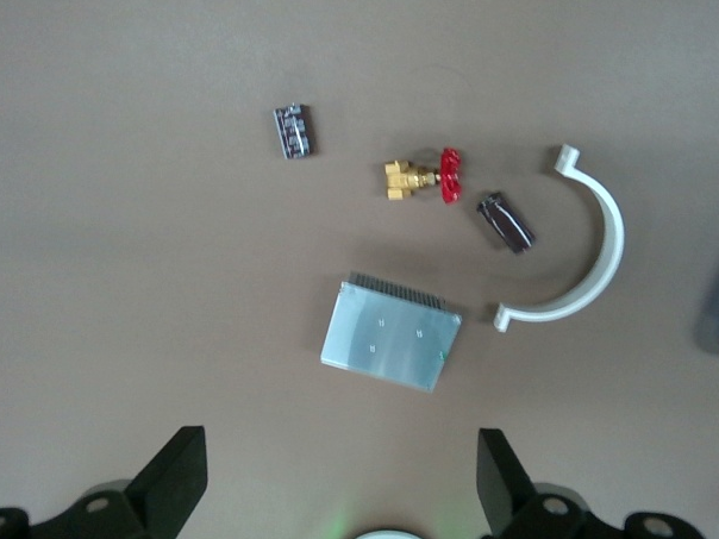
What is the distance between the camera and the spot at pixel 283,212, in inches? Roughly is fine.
Approx. 19 inches.

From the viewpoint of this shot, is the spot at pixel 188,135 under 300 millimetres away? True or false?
False.

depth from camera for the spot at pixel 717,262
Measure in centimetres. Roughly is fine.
Approx. 48 centimetres.

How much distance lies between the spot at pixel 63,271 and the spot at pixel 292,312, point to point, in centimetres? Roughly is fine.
Approx. 26 centimetres.

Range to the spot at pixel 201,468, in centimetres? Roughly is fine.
Approx. 15 centimetres.

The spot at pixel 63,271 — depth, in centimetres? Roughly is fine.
Approx. 53 centimetres.

